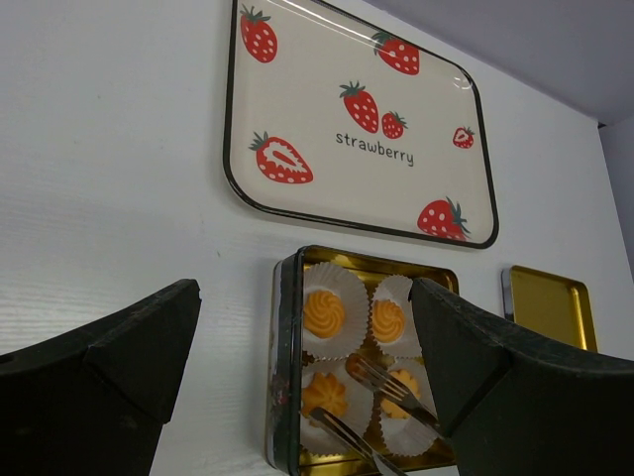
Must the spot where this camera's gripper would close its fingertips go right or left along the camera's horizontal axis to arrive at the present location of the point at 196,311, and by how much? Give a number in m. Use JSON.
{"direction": "left", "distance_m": 0.041}

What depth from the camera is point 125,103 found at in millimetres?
314

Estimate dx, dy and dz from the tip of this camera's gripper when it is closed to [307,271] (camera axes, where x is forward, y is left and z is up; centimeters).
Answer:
(17.8, 0.5, -0.7)

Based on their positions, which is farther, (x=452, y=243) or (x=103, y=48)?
(x=452, y=243)

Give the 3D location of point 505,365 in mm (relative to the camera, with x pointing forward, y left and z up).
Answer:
(75, -36, -24)

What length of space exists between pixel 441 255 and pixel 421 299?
32.9cm

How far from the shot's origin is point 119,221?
0.291m

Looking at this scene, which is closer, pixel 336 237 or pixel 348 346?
pixel 348 346

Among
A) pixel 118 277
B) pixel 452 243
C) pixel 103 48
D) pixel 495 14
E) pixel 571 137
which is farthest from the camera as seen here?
pixel 571 137

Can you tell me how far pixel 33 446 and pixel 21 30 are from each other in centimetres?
34.6

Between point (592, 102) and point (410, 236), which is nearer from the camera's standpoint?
point (410, 236)

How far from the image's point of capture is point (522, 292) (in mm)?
500

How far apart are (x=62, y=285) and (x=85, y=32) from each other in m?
0.207

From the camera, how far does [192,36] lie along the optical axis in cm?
36.0

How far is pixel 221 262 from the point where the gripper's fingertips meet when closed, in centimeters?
18.8

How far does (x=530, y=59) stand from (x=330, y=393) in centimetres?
60.0

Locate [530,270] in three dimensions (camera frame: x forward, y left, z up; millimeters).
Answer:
(507, -277, -35)

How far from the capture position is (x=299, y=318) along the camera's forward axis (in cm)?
29.2

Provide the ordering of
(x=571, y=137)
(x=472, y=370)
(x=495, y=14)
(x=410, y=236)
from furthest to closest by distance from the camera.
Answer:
(x=571, y=137)
(x=495, y=14)
(x=410, y=236)
(x=472, y=370)

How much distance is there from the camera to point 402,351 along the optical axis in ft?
1.187

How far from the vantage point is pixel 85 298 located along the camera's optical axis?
0.879ft

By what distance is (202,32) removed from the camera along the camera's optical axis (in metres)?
0.366

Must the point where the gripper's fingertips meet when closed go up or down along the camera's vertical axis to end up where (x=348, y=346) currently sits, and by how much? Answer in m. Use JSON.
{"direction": "down", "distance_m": 0.071}

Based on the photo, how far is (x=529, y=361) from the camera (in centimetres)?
6.8

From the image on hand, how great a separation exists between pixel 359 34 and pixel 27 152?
0.368m

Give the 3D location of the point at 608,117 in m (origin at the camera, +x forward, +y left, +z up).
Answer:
(0.756, -0.570, 0.249)

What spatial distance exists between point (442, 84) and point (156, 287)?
446 mm
